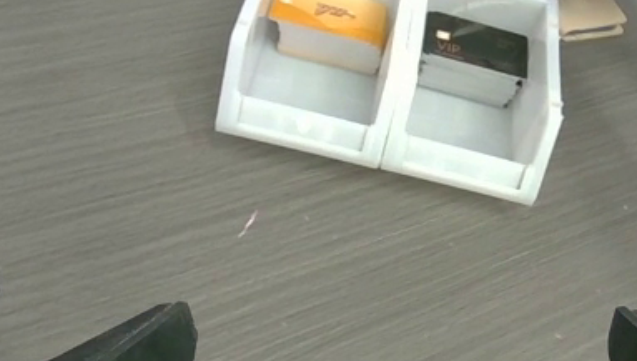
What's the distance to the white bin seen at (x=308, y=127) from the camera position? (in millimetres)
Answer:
Roughly 524 millimetres.
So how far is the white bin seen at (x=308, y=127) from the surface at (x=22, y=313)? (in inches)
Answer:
Roughly 9 inches.
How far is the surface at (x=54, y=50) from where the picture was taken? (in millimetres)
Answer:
Roughly 584 millimetres.
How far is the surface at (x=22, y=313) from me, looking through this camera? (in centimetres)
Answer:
Roughly 46 centimetres.
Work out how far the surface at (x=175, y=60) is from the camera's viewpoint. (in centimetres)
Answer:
Roughly 60 centimetres.
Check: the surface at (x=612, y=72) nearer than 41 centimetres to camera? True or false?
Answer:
False.
